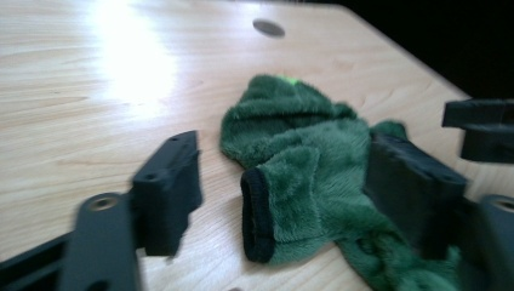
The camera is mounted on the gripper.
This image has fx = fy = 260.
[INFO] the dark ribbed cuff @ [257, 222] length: 5.4 centimetres
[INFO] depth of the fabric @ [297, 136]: 18.8 centimetres
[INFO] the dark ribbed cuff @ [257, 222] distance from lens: 15.0 centimetres
